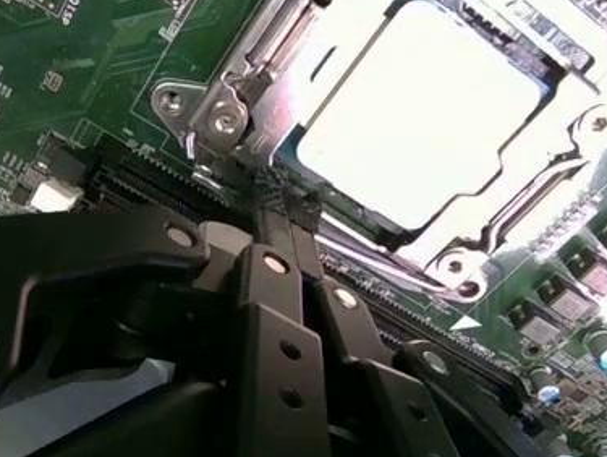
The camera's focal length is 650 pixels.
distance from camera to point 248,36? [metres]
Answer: Around 0.139 metres.
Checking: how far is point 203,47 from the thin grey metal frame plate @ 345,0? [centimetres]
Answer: Around 3.2 centimetres.
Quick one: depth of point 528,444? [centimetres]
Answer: Around 10.7 centimetres.
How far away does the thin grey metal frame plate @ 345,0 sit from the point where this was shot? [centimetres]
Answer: Around 13.4 centimetres.
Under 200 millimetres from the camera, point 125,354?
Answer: Yes.
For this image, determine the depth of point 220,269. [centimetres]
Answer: Around 11.9 centimetres.
